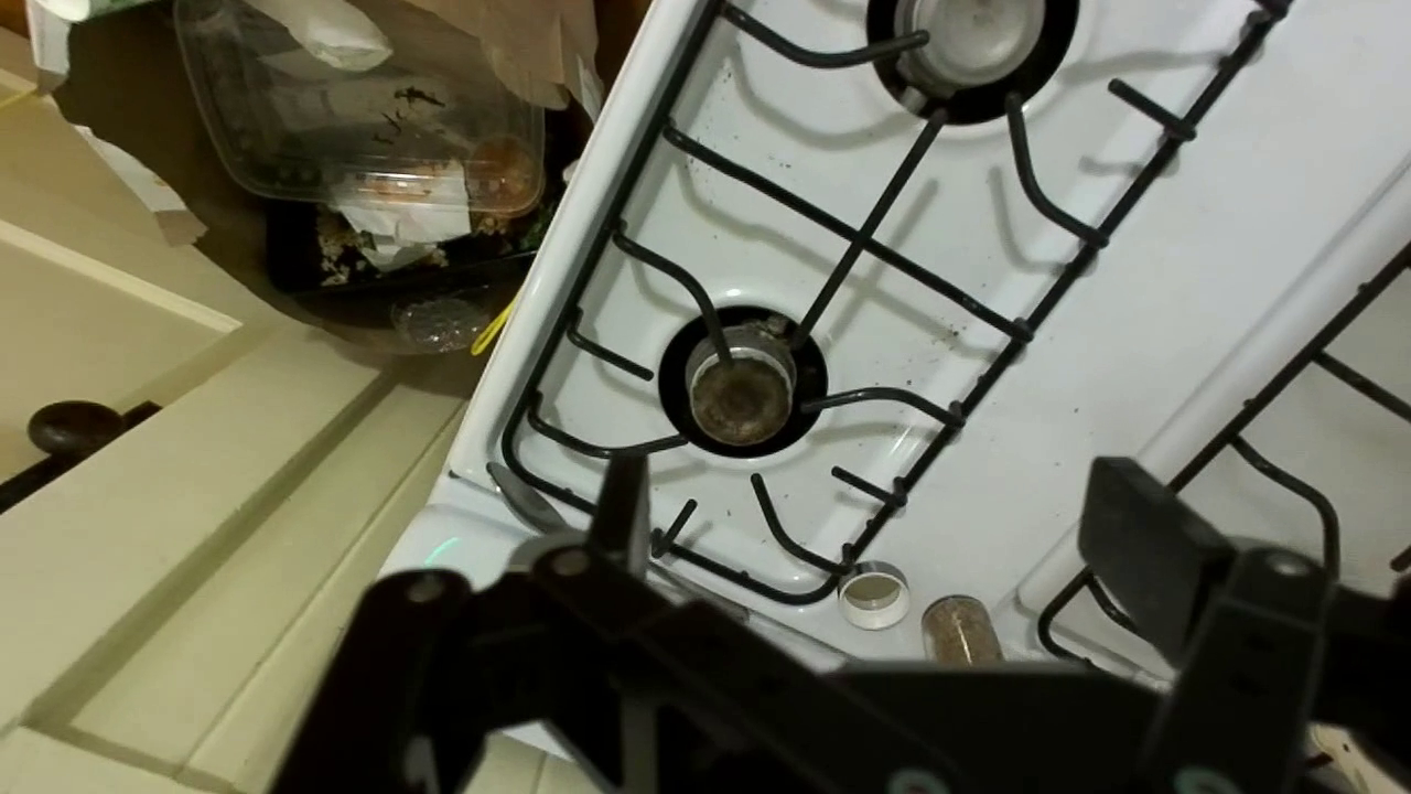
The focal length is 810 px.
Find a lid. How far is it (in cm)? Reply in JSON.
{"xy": [369, 117], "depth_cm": 59.5}
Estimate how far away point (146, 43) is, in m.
0.50
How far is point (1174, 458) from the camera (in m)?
0.46
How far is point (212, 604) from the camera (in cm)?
46.5
